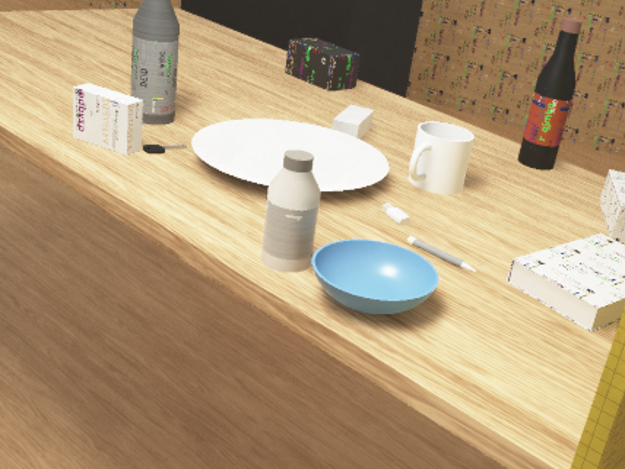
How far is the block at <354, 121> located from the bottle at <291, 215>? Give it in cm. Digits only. 46.3
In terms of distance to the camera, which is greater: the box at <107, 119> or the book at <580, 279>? box
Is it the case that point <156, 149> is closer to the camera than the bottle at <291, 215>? no
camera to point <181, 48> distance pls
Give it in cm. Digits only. 163.4
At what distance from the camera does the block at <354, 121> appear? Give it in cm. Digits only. 126.8
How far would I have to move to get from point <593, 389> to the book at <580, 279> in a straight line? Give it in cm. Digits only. 17.0
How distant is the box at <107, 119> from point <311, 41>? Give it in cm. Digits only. 58.0
